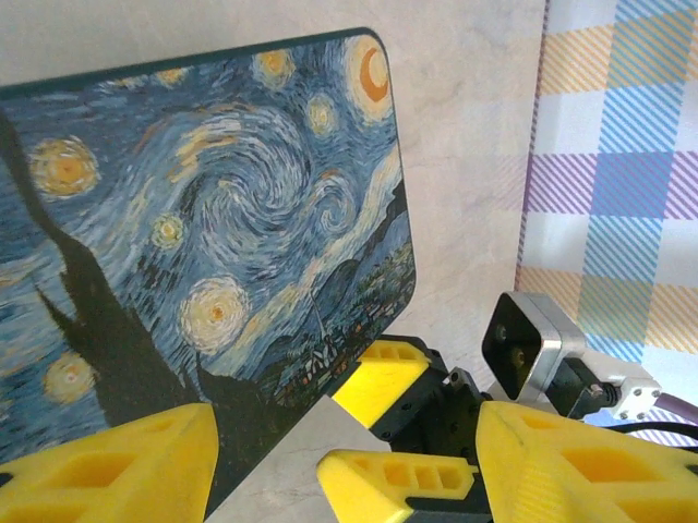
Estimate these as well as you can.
Of pixel (314, 292) and pixel (684, 329), which one is farther from the camera?
Pixel (684, 329).
Can you see whether pixel (283, 421) or pixel (471, 141) is farther from the camera?
Pixel (471, 141).
how far is pixel (171, 371) from pixel (283, 421) in real life
~5.3 centimeters.
